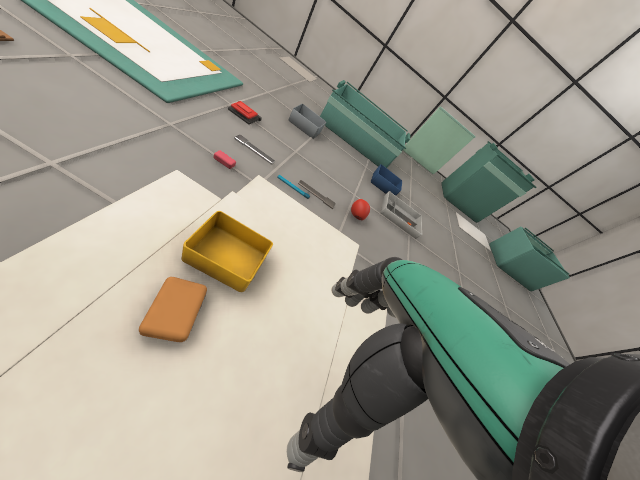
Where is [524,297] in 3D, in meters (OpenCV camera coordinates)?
(0.950, 0.267, 1.053)

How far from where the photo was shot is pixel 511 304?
94.2cm

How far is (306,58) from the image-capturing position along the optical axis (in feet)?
6.259

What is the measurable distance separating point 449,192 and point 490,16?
4.131 feet

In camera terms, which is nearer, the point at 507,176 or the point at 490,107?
the point at 507,176

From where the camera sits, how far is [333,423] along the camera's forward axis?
10.7 centimetres

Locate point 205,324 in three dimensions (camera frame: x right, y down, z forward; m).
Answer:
(-0.177, 0.131, 0.351)

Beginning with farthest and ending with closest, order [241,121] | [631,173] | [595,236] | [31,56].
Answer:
1. [595,236]
2. [631,173]
3. [241,121]
4. [31,56]

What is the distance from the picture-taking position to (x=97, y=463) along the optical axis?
0.233 metres

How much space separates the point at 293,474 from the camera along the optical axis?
30.4 centimetres

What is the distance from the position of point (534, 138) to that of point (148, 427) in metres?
2.621

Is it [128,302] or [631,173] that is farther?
[631,173]

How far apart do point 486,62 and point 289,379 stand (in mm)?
2281

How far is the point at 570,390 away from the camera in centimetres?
4.7

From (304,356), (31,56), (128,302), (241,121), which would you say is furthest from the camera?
(241,121)

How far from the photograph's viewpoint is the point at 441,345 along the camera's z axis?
0.075 m

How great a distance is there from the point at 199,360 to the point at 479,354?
1.192 ft

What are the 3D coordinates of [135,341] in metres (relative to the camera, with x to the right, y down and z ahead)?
(-0.244, 0.134, 0.300)

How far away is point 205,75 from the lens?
2.402 feet

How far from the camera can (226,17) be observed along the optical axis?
1166 millimetres

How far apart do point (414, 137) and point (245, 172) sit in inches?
44.70

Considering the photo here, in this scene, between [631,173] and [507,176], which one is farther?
[631,173]

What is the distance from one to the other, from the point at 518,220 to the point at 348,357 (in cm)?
260.4
